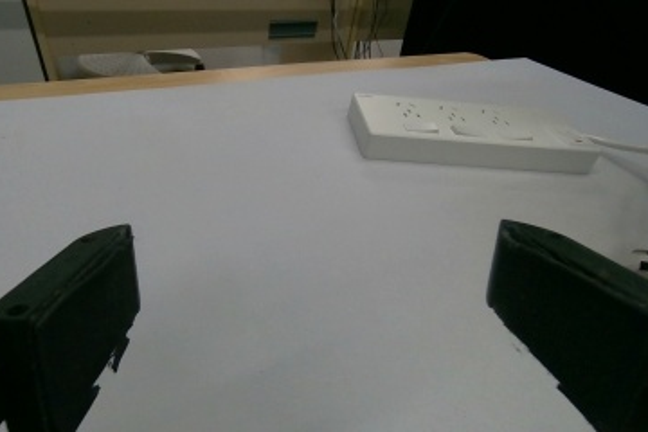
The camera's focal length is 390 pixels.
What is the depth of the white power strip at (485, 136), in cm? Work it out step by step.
Physical size ≈ 22.0 cm
Opposite edges: (351, 124), (596, 146)
Size in the image = √((596 − 351)² + (146 − 124)²) = 246 px
Distance from the camera = focal length × physical size / size in the image = 390 × 22.0 / 246 = 34.9 cm
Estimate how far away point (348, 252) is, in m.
0.251
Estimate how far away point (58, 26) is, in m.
1.247
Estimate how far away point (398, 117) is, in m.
0.359
